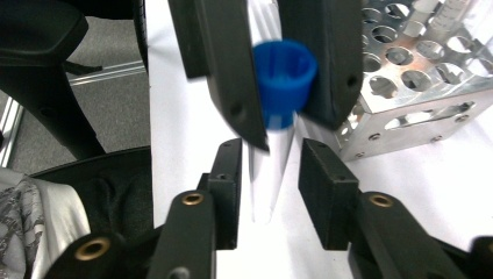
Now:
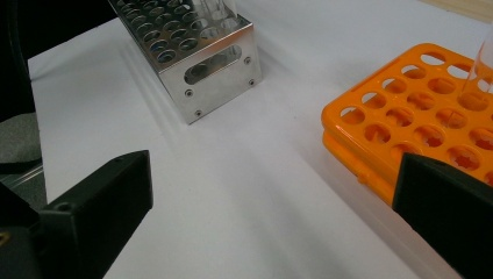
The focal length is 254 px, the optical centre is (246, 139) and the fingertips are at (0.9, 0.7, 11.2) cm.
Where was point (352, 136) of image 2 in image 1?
out of view
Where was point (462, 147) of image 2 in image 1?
out of view
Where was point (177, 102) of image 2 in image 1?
[354, 142]
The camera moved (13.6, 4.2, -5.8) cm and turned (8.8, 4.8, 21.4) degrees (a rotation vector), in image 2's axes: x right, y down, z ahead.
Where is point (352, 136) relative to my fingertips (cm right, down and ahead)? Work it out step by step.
In image 1: out of view, so can't triangulate
Depth by eye ≈ 17.9 cm
Right of the camera = (x - centre x) * depth / focal length = (352 - 246) * 17.9 / 254 = 7.5 cm
Down from the camera = (y - centre y) * depth / focal length = (136 - 139) * 17.9 / 254 = -0.2 cm
From the fingertips = (right, down, depth) - fingertips = (7.5, -0.2, 17.9) - (0.9, 0.7, 11.2) = (6.6, -0.9, 6.7) cm
Between the fingers? no
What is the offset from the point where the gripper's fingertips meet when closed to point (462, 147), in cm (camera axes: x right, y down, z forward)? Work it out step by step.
In image 1: out of view, so can't triangulate
Depth by eye ≈ 16.0 cm
Right of the camera ≈ 13.8 cm
Down from the camera ≈ 0.5 cm
From the fingertips = (right, down, depth) - fingertips = (13.8, 0.5, 16.0) - (0.9, 0.7, 11.2) = (12.9, -0.2, 4.8) cm
Between the fingers? no
